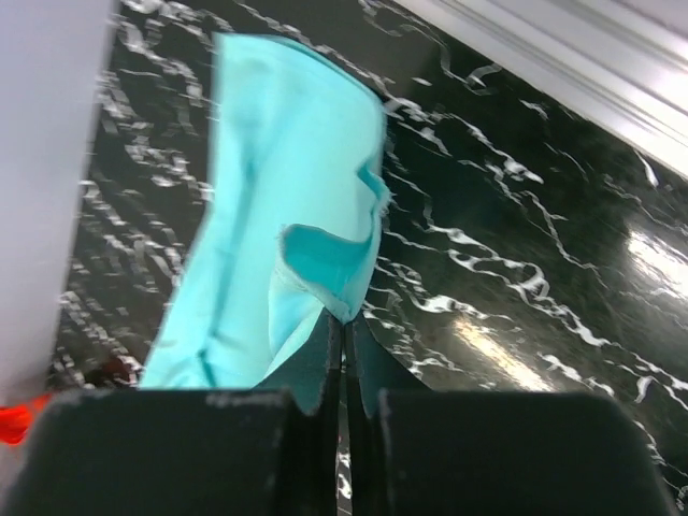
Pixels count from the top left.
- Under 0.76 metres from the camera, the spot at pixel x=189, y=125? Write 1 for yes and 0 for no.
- 1
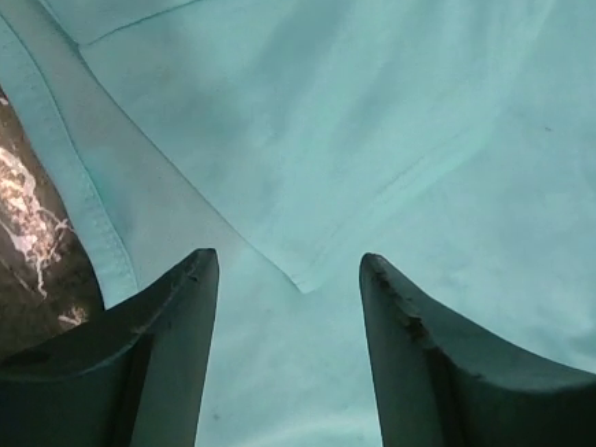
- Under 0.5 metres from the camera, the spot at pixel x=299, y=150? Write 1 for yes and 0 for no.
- 1
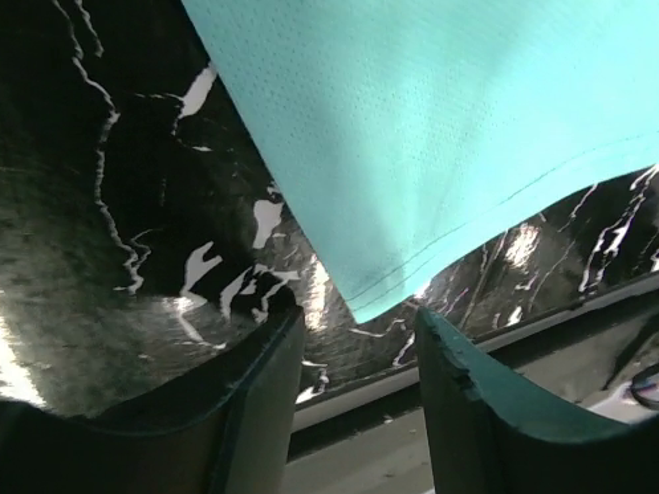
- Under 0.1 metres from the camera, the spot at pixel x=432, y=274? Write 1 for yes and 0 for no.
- 0
